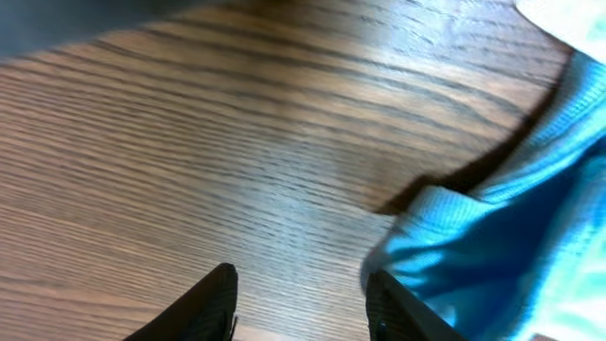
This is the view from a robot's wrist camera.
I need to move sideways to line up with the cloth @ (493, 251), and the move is 8.3 cm right.
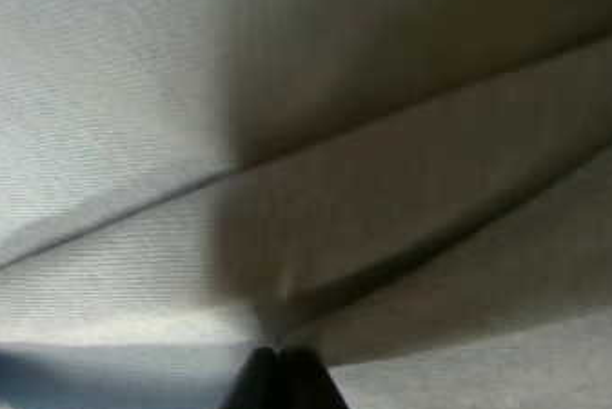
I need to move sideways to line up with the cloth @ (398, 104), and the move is 1.5 cm right.
